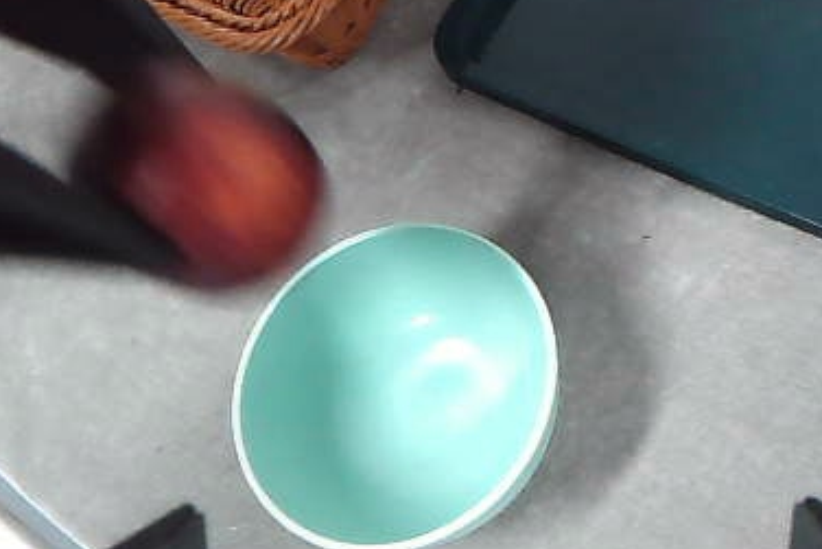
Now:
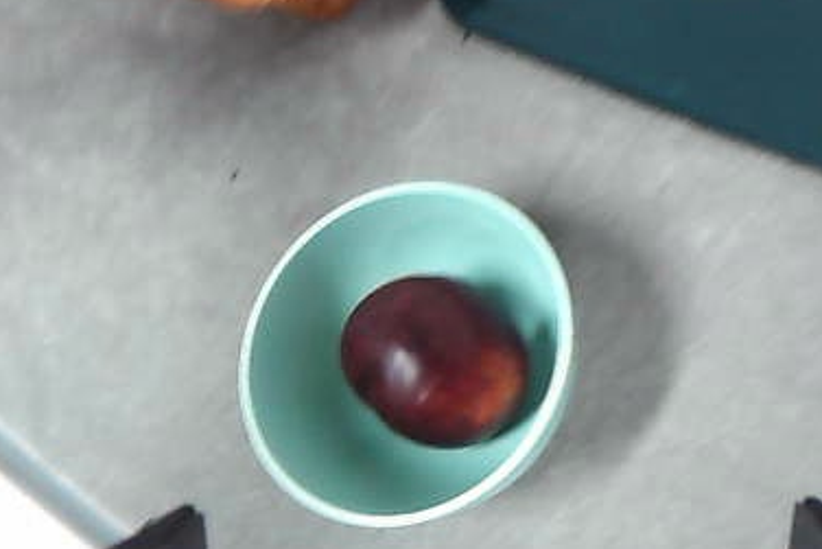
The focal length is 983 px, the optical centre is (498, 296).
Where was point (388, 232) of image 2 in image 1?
[382, 270]
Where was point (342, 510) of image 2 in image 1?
[326, 539]
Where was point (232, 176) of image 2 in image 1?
hidden
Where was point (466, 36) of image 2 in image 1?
[460, 89]
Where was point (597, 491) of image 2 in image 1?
[575, 528]
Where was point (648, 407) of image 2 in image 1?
[626, 448]
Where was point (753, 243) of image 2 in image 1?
[729, 293]
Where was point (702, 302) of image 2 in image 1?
[680, 348]
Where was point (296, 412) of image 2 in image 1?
[282, 443]
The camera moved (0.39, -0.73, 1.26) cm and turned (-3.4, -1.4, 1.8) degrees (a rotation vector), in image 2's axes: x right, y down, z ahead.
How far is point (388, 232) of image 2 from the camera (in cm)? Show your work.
Same point in image 1: (382, 270)
Lens distortion: small
Without the rotation = (382, 270) rotated by (3.4, 1.4, -1.8) degrees = (404, 215)
Shift in y = 215 - 232 = -17 px
Pixels from centre = 215 - 296 = -81 px
Depth = (focal length × move down - pixels from centre × move ahead) / shift = (983 × (-0.73) - (-81) × 1.26) / (-17) = (-717.59 - (-102.06)) / (-17) = -615.53 / (-17) = 36.2 cm
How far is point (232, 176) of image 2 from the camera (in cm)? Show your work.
Same point in image 1: hidden, so can't triangulate
Depth ≈ 44.9 cm
